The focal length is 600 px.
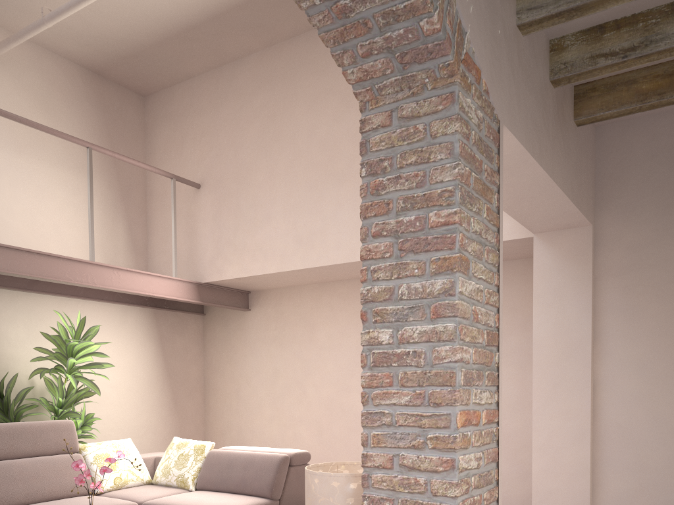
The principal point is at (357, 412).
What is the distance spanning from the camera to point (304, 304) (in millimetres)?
6123

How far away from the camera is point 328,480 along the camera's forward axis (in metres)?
2.43

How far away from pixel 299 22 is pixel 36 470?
4.18 metres

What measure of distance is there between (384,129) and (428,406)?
102 centimetres

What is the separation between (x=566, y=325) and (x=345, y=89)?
9.03 feet

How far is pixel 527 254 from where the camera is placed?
15.6 feet

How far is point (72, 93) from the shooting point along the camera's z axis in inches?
221

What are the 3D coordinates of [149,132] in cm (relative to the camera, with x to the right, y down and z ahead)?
(-218, -294, 627)

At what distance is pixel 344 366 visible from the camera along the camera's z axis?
19.3ft

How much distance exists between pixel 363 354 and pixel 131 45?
480 centimetres

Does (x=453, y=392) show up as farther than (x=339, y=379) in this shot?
No

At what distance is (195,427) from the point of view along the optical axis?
6832 millimetres

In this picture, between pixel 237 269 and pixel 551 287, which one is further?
pixel 237 269

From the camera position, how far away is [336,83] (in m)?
5.02

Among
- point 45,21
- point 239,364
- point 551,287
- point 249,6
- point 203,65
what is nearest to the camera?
point 551,287

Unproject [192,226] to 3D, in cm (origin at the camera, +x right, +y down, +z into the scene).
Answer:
(-165, -186, 598)

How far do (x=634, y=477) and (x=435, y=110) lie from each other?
2.82m

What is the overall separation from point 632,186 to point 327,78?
2731 mm

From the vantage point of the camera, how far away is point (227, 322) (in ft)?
22.0

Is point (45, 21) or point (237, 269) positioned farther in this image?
point (237, 269)

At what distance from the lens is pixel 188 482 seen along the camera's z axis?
4.69 meters

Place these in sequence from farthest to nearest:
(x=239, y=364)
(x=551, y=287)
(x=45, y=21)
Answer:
1. (x=239, y=364)
2. (x=45, y=21)
3. (x=551, y=287)

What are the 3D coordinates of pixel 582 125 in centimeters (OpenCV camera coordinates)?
(132, -167, 348)
